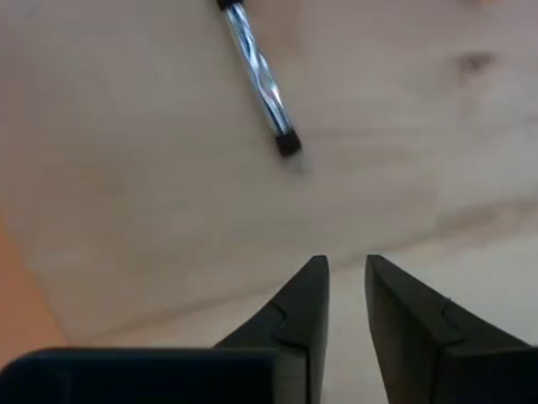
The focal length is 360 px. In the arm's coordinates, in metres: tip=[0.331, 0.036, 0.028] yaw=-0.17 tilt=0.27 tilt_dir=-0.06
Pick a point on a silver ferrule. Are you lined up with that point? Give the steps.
Silver ferrule: pixel (257, 63)
Where the gripper would land: (313, 221)
Error right in the picture ≈ -0.020 m
Error up in the picture ≈ 0.061 m
Picture right, in the arm's axes = (cos(yaw), sin(yaw)) = (cos(-0.17), sin(-0.17)) = (0.986, -0.169)
Picture up, in the arm's axes = (-sin(yaw), cos(yaw)) = (0.169, 0.986)
Move = error right * picture right + error up * picture up = -0.020 * (0.986, -0.169) + 0.061 * (0.169, 0.986) = (-0.009, 0.064) m
New position = tip + move = (0.331, 0.036) + (-0.009, 0.064) = (0.322, 0.100) m
Length of the move = sqrt((-0.009)^2 + 0.064^2) = 0.065 m
Lined up (within 0.02 m)? 0.065 >= 0.02, so no
